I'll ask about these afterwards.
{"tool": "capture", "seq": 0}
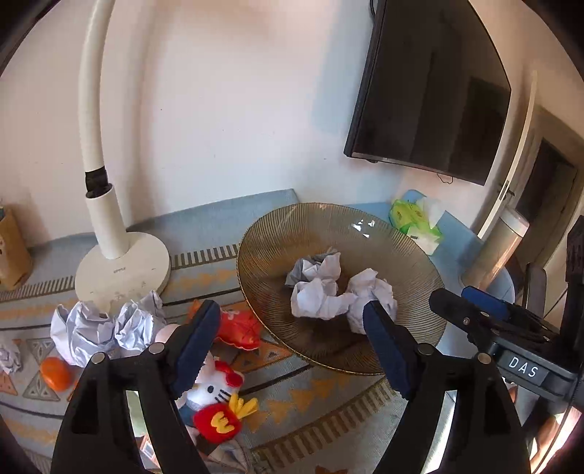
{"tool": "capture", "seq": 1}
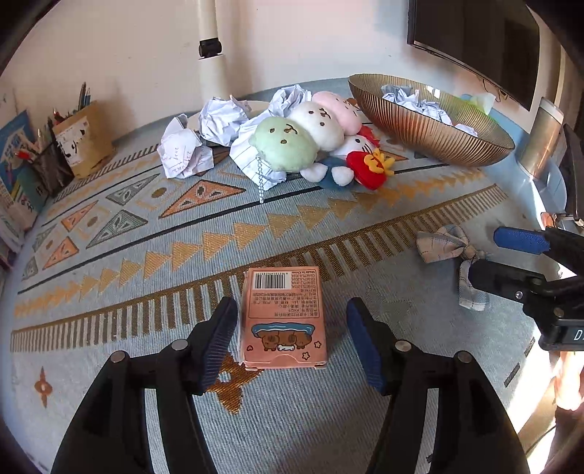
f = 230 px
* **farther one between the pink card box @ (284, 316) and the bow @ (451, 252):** The bow
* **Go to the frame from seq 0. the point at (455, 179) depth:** 76.0 cm
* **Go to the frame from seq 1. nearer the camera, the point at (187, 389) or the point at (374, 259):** The point at (187, 389)
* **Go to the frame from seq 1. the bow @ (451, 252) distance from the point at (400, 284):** 5.0 cm
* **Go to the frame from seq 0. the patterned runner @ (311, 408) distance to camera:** 18.1 cm
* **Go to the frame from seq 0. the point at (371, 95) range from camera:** 26.0 cm
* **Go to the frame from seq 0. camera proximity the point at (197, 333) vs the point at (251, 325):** The point at (197, 333)
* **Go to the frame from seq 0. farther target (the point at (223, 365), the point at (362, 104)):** The point at (362, 104)
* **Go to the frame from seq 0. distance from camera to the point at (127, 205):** 29.8 cm
